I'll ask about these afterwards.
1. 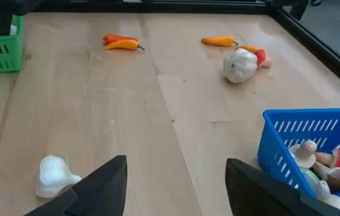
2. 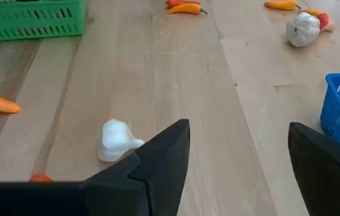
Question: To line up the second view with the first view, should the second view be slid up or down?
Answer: down

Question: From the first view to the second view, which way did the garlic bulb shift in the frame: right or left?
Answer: right

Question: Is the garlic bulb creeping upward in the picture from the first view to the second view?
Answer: yes

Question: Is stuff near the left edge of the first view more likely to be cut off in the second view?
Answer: no

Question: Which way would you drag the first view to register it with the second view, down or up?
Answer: up

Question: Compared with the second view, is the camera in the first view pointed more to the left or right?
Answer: right

